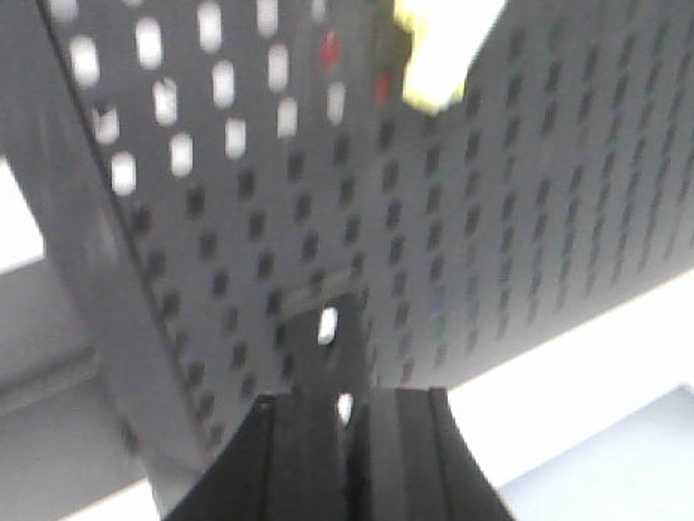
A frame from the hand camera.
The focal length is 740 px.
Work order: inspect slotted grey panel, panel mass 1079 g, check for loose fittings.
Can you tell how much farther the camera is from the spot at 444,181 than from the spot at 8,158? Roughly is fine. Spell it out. Sixty-eight millimetres.
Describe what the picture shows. A blurry close view shows a dark gripper in front of a grey panel with rows of slots, with a yellow and white item near the top.
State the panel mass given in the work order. The panel mass is listed as 1079 g.
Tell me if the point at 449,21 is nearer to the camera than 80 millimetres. No.
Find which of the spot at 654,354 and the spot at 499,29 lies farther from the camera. The spot at 654,354.
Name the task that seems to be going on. Reaching toward a slotted panel
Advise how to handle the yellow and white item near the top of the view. Grip it gently and lift slowly
